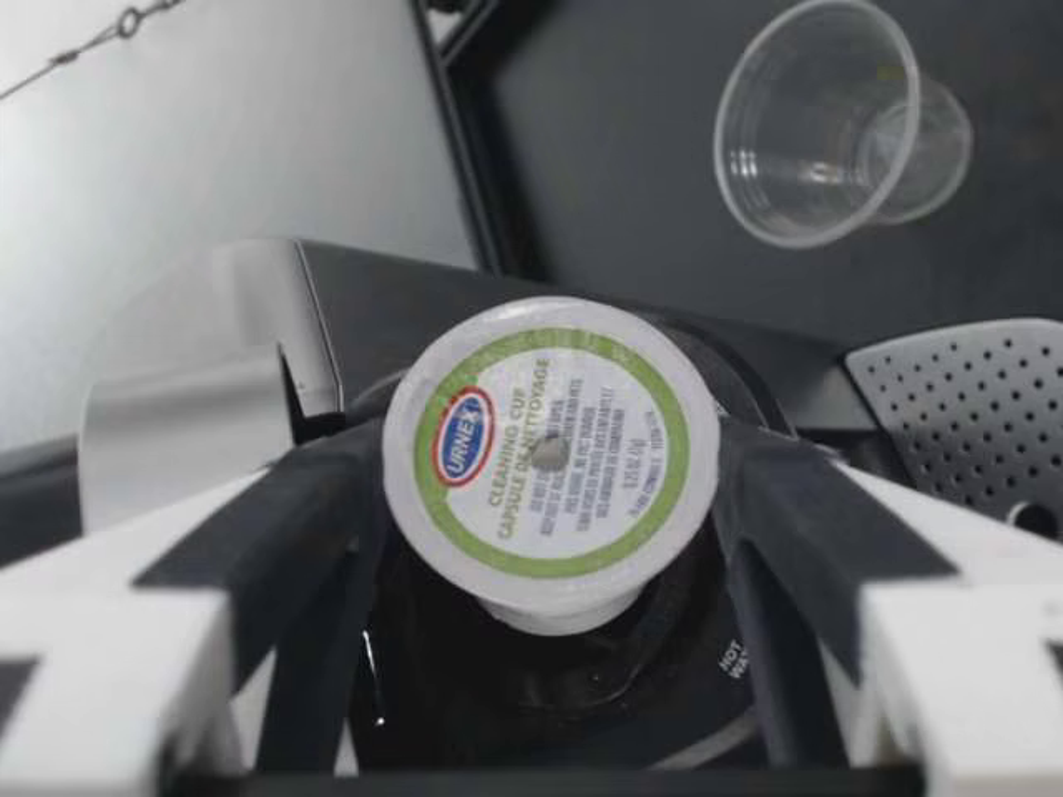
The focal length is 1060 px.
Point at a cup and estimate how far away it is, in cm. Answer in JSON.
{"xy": [839, 140], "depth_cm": 44.7}
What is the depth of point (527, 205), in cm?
61.5
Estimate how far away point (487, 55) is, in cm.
63.9
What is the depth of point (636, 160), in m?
0.547
